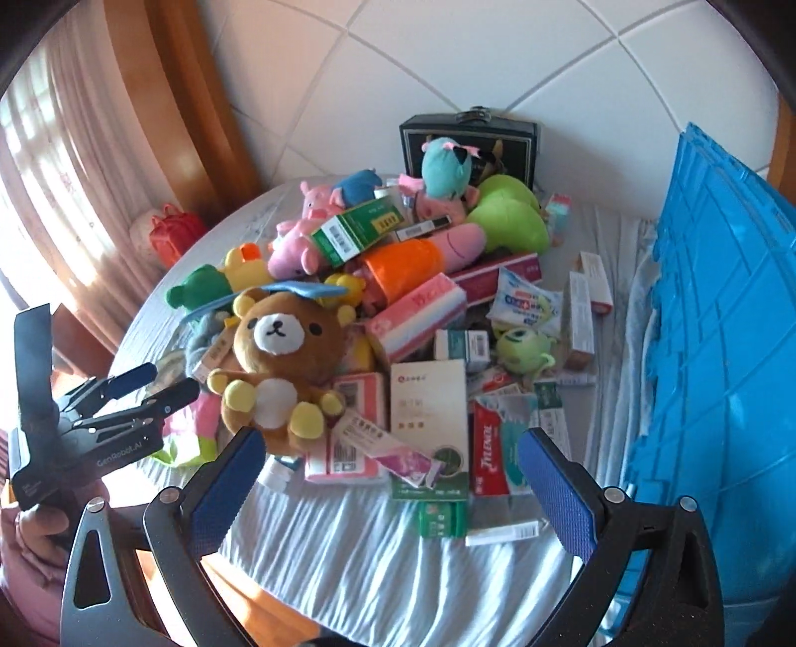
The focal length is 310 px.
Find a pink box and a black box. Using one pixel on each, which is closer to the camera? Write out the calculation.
Pink box: at (399, 331), depth ≈ 31.7 cm
Black box: at (512, 140), depth ≈ 46.4 cm
Comparison: 31.7 < 46.4
Closer: pink box
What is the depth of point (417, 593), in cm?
22.6
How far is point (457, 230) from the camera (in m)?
0.395
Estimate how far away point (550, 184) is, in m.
0.622
